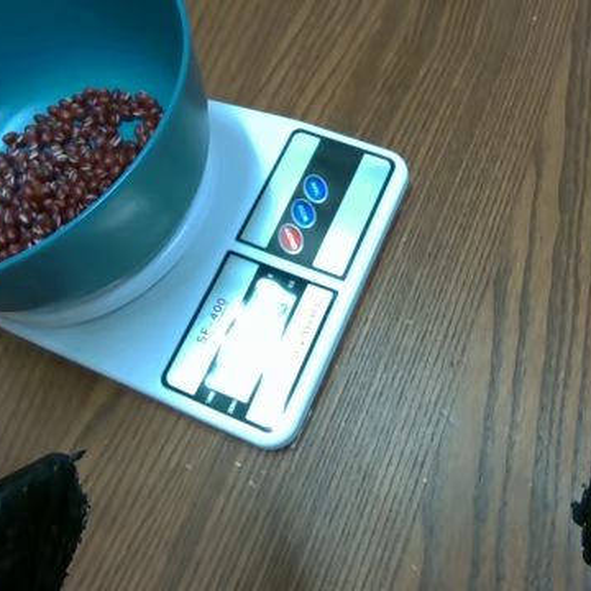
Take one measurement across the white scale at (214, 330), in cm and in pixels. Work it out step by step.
Actual size ≈ 15.0 cm
Edges: (138, 389), (261, 111)
Apparent size = sqrt((261 - 138)^2 + (389 - 111)^2) = 304 px
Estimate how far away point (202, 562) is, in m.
0.219
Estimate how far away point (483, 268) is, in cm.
25.0
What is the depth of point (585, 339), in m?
0.231
